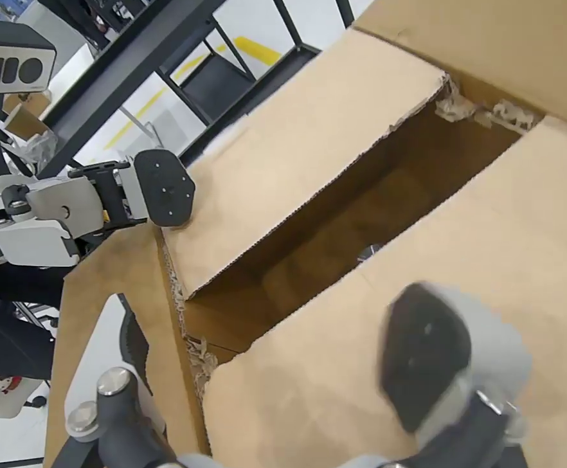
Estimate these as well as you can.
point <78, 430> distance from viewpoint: 6.8 centimeters
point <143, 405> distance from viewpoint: 7.5 centimeters
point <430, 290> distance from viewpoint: 9.0 centimeters
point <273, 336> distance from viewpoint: 15.5 centimeters
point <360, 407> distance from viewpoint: 12.0 centimeters
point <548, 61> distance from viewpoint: 14.6 centimeters
